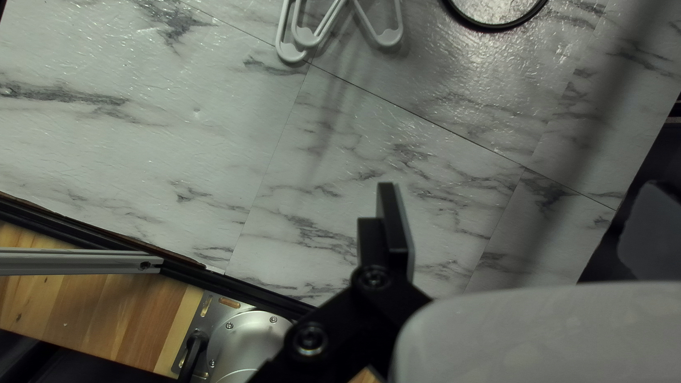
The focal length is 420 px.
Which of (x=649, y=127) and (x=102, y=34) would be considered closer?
(x=102, y=34)

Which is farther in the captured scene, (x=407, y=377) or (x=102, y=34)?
(x=102, y=34)

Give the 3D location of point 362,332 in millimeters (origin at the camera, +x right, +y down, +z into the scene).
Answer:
(5, 33, 97)

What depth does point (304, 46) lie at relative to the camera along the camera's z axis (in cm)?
48.3

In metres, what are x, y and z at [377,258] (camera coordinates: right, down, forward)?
(0.010, 0.018, 0.114)

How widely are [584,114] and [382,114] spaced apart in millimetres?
274

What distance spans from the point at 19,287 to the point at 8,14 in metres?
0.307

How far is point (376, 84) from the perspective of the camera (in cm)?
50.8

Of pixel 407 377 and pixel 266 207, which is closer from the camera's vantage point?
pixel 407 377

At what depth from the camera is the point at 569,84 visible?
1.784ft

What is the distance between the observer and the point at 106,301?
0.513 meters

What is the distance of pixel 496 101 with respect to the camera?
0.534 meters

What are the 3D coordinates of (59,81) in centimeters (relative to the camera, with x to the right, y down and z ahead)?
(-30.8, -12.1, 45.8)

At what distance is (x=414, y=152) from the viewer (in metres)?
0.531

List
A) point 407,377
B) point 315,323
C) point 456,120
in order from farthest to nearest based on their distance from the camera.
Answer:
point 456,120, point 315,323, point 407,377

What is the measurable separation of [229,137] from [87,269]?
20.6 centimetres

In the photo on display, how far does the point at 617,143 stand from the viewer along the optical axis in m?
0.569

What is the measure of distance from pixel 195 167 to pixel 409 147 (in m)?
0.263

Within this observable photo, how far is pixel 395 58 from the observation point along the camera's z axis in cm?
50.6

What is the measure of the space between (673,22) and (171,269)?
712 millimetres

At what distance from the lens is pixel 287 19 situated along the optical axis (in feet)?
1.570

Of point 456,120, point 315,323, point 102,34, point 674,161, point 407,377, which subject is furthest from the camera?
point 674,161

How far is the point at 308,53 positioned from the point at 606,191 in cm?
44.8
